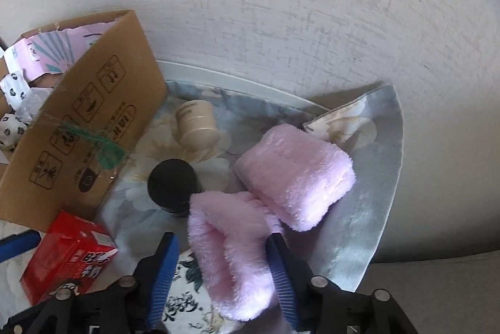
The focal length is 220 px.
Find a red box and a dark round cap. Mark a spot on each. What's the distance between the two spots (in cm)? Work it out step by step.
Red box: at (70, 256), depth ≈ 11.3 cm
Dark round cap: at (173, 180), depth ≈ 14.9 cm
Gap across the image ≈ 8.0 cm
Depth gap = 14.9 - 11.3 = 3.6 cm
Distance = √(gap across the image² + depth gap²) = √(8.0² + 3.6²) = 8.8 cm
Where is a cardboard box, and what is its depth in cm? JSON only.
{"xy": [115, 88], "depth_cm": 13.5}
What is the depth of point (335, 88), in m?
0.117
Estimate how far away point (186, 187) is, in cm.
14.6
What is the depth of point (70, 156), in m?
0.120
